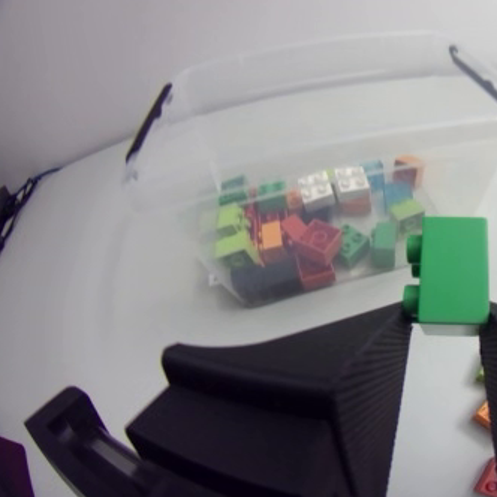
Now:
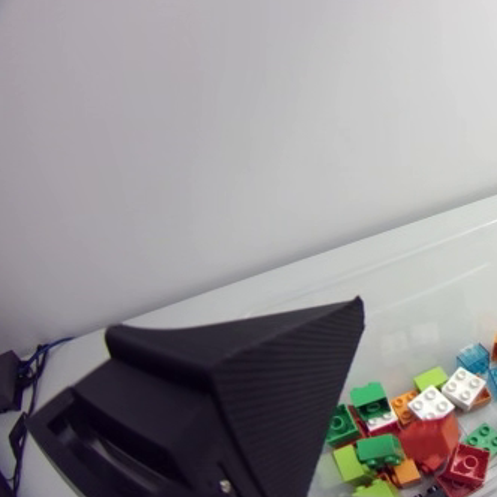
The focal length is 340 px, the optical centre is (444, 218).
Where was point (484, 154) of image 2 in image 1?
[451, 33]
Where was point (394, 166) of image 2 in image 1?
[361, 26]
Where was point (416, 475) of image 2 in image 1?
[279, 243]
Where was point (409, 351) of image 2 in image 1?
[310, 139]
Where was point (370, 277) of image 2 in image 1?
[281, 53]
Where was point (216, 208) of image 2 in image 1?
[203, 45]
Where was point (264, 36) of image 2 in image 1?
out of view
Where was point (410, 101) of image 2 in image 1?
out of view
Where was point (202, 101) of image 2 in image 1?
out of view
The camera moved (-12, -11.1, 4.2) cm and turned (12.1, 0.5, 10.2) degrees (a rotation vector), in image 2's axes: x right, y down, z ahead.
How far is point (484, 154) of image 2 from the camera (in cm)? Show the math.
Same point in image 1: (451, 33)
Lens distortion: too large to triangulate
Depth ≈ 61.9 cm
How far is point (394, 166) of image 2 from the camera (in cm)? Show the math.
Same point in image 1: (361, 26)
Lens distortion: too large to triangulate
Depth ≈ 53.5 cm
